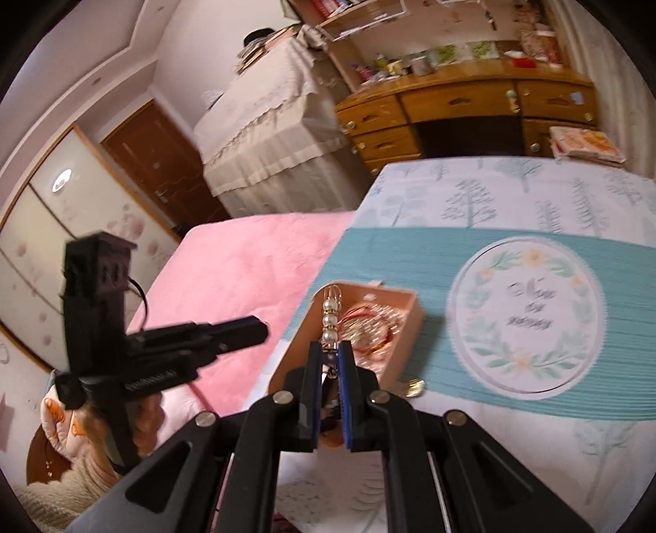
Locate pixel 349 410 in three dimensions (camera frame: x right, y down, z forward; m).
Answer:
(0.007, 0.042, 0.076)

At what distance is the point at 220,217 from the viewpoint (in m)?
3.01

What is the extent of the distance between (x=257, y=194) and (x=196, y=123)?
166.0 cm

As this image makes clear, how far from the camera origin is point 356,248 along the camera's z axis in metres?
0.41

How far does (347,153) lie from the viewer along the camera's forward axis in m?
1.23

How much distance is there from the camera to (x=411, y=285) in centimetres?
31.1

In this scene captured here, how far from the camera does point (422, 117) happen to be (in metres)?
0.82

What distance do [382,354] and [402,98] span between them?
101.0 cm

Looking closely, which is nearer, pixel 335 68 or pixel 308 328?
pixel 308 328

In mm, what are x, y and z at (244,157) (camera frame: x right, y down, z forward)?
(-568, -844, 1478)

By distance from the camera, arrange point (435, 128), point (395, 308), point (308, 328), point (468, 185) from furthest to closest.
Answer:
point (435, 128)
point (468, 185)
point (308, 328)
point (395, 308)

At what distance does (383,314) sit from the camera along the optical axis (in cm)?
29.4

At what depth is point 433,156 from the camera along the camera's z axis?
1.02 m

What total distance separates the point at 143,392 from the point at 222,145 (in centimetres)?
200.8

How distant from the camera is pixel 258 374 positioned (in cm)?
52.6

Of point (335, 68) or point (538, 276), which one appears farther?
point (335, 68)

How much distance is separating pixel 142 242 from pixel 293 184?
171.3cm
